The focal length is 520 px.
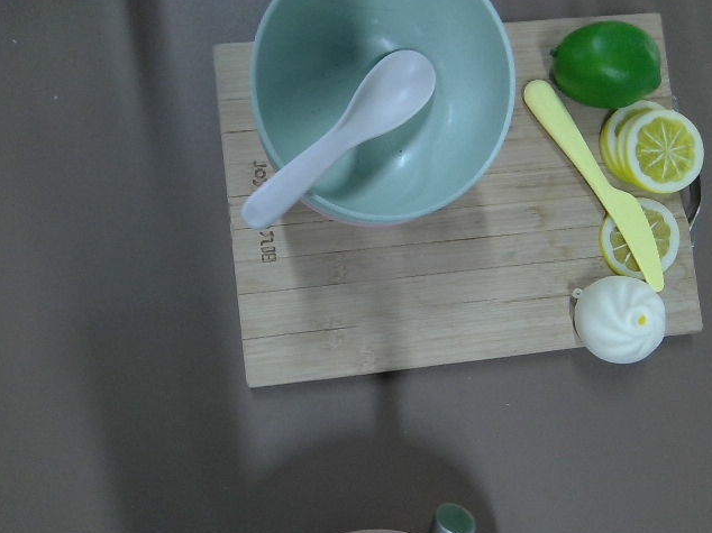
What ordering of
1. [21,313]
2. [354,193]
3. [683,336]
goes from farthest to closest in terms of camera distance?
[683,336]
[21,313]
[354,193]

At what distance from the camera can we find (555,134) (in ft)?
1.210

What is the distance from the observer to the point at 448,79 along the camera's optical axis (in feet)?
0.990

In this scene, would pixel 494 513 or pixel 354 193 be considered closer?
pixel 354 193

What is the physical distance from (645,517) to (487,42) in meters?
0.349

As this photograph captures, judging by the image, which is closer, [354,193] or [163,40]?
[354,193]

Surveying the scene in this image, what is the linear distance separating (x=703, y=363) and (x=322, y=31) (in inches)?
13.97

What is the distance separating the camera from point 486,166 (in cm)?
27.2

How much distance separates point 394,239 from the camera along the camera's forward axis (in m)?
0.365

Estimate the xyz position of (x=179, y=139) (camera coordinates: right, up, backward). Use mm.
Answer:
(-124, 89, -364)

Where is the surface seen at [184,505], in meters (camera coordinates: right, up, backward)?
(-0.118, -0.164, -0.356)

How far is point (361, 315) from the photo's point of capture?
0.361 metres

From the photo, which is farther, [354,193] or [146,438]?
[146,438]

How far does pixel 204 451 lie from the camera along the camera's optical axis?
0.358m

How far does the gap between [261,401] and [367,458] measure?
3.35 inches

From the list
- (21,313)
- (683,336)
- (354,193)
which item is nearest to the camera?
(354,193)

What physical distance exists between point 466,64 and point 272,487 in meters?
0.301

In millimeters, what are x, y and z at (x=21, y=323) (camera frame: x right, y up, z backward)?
(-228, -39, -353)

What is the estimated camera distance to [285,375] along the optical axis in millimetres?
356

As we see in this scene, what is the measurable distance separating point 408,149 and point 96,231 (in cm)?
22.1

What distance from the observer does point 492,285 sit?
369 mm

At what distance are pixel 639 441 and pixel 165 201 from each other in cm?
38.2

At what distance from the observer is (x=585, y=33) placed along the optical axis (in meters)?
0.341
